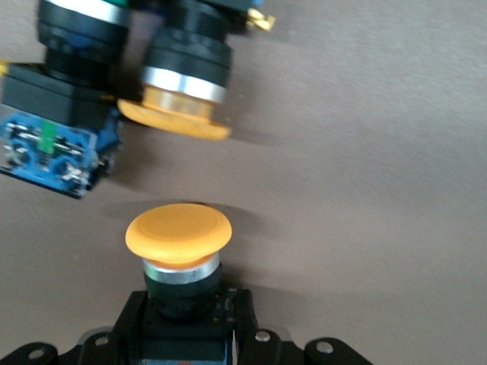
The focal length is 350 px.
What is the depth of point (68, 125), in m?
0.11
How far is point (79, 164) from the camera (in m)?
0.12
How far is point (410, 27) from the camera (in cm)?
12.7
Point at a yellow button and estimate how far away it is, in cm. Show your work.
Position in the image: (176, 235)
Endpoints: (126, 234), (230, 234)
Size in pixels = 230 − 126 = 104 px
True size ≈ 3.8 cm
Depth = focal length × true size ÷ size in pixels = 350 × 3.8 ÷ 104 = 12.8 cm
